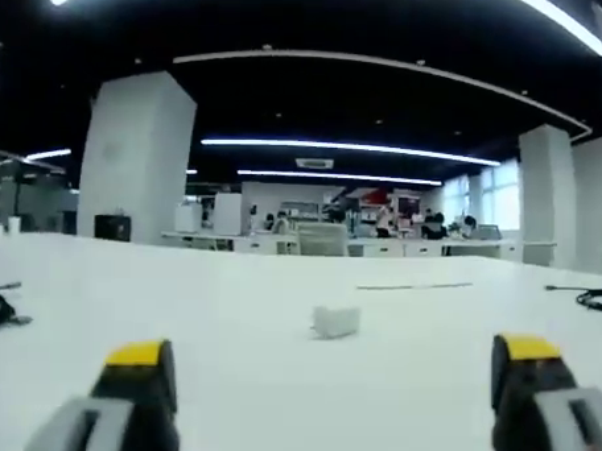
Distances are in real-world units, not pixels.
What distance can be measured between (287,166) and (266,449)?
523.3 centimetres

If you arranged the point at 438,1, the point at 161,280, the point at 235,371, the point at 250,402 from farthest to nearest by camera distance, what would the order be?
1. the point at 438,1
2. the point at 161,280
3. the point at 235,371
4. the point at 250,402

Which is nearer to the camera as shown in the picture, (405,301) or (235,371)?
(235,371)

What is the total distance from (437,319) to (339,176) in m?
5.09

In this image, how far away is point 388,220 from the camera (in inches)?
212.60

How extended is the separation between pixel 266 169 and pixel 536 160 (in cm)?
497.0

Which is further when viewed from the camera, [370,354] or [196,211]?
[196,211]

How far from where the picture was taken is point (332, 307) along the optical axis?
318mm

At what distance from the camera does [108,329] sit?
25.7 cm

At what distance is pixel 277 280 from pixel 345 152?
4825 mm

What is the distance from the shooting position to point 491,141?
14.042 ft

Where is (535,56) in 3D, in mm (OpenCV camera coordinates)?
(2553, -1888, 1800)

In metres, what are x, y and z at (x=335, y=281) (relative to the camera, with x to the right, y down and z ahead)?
(0.084, 0.138, 0.672)

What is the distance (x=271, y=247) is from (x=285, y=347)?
225.0 centimetres

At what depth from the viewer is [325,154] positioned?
5.18 meters

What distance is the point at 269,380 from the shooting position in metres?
0.21

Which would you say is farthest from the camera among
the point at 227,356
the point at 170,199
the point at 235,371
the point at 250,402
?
the point at 170,199

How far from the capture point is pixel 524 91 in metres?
2.45

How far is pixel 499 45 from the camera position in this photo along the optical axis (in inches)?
74.32

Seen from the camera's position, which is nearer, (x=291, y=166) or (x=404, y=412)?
(x=404, y=412)

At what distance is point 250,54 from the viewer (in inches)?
98.69

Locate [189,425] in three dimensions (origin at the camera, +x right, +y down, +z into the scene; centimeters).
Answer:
(-7.6, 12.9, 13.5)

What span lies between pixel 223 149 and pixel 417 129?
12.053 ft
